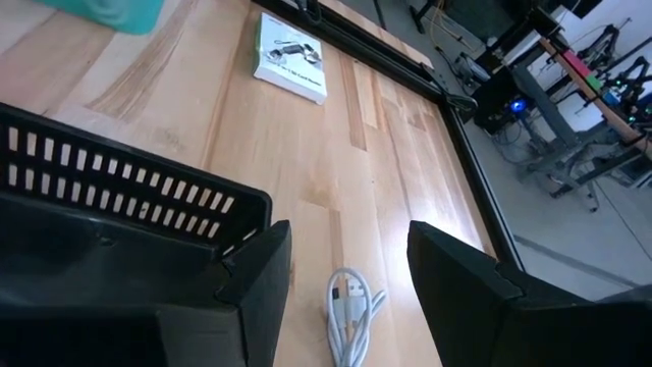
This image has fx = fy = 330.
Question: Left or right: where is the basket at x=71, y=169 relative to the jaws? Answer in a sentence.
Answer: In this image, the basket at x=71, y=169 sits on the gripper's left.

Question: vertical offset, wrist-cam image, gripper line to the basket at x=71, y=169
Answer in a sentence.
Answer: In the gripper frame, the vertical correction needed to align with the basket at x=71, y=169 is 0.2 cm up.

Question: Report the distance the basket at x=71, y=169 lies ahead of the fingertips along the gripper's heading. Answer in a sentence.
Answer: For the fingertips to be even with the basket at x=71, y=169, the arm must advance 6.2 cm.

